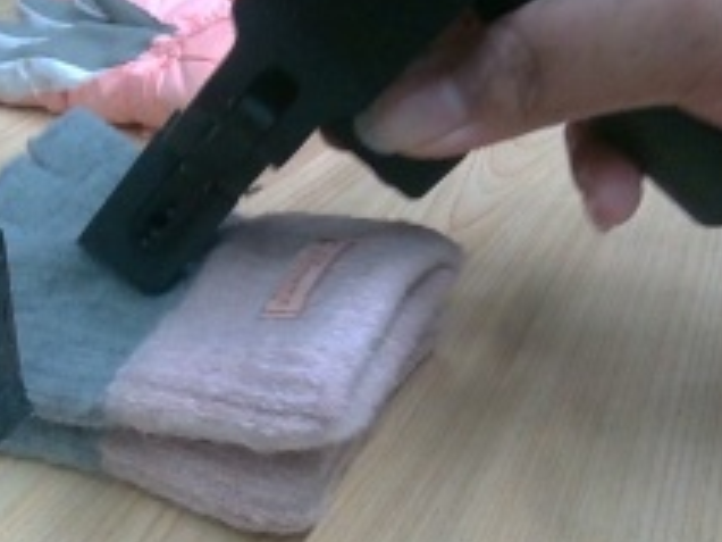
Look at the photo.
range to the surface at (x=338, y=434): 144 millimetres
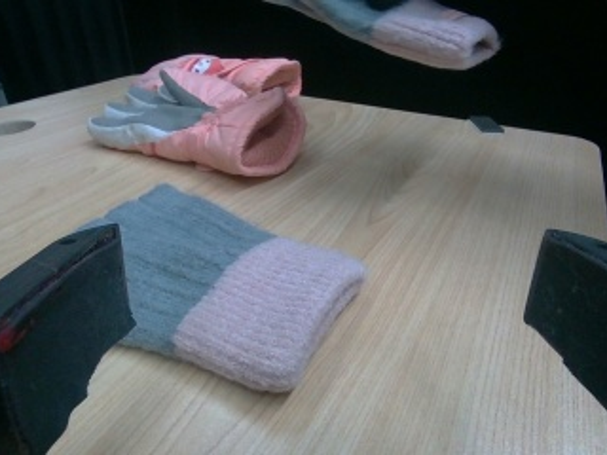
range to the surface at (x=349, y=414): 145 millimetres
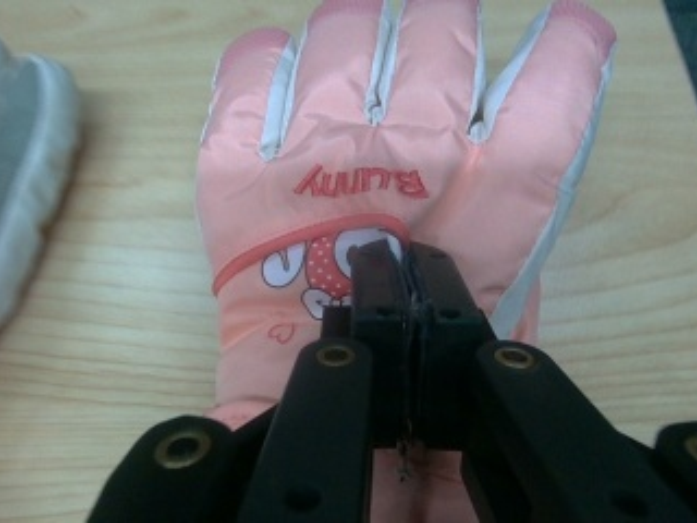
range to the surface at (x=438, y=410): 81 millimetres
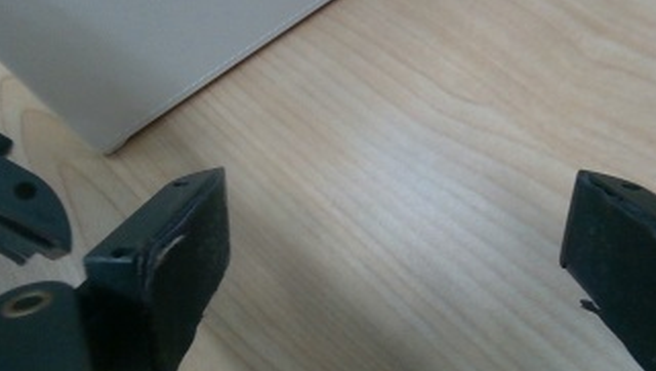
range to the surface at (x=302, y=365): 129 millimetres
